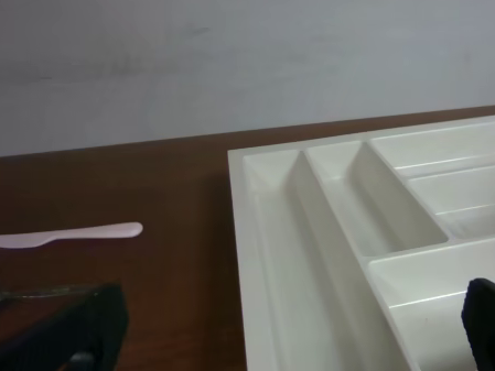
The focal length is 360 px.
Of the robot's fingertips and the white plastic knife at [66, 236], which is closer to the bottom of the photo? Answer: The robot's fingertips.
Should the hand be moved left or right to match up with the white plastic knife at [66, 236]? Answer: Left.
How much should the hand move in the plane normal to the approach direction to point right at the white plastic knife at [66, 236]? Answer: 25 centimetres to the left, 16 centimetres down.
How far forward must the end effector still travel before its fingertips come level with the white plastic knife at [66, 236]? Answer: 25 centimetres.
